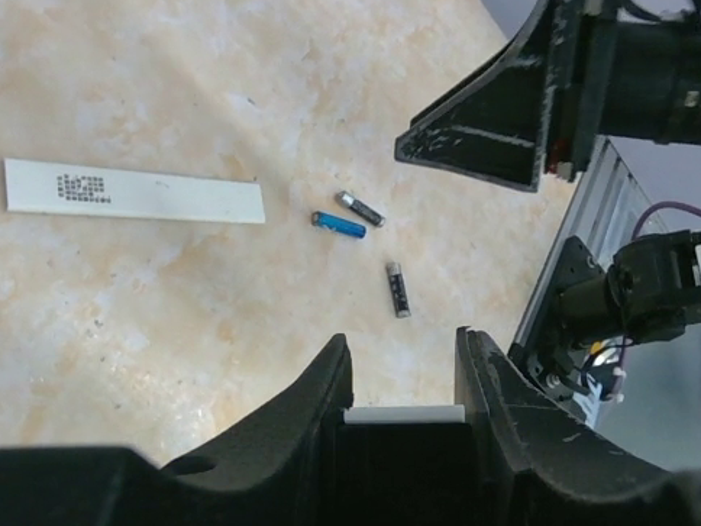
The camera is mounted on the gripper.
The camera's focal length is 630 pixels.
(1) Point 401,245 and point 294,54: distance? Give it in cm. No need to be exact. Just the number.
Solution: 17
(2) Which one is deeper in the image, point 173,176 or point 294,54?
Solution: point 294,54
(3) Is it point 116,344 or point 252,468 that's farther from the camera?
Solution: point 116,344
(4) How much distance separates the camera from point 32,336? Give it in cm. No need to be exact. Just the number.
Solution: 32
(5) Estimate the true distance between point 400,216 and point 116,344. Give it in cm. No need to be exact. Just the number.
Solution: 25
